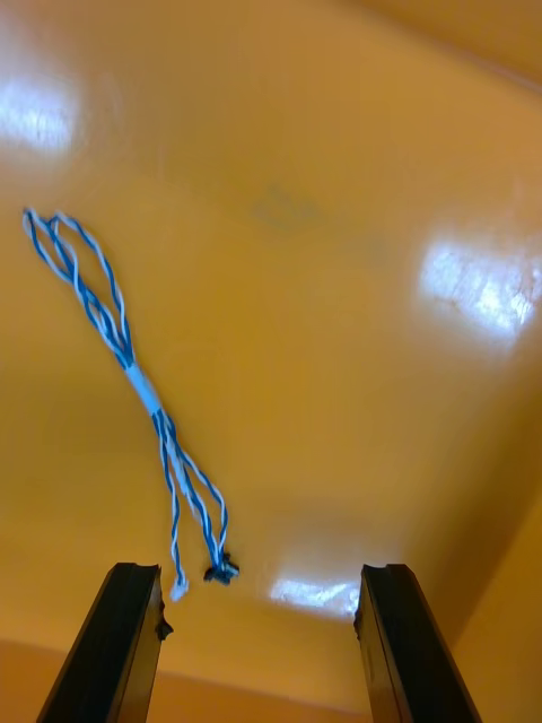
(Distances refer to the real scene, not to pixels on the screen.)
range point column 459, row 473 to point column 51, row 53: 0.210 m
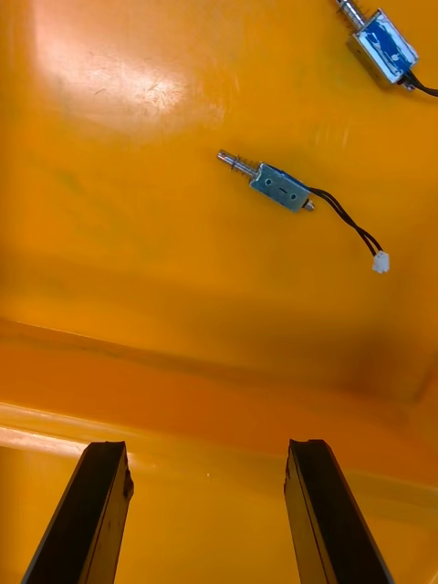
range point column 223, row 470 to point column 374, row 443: 0.092 m
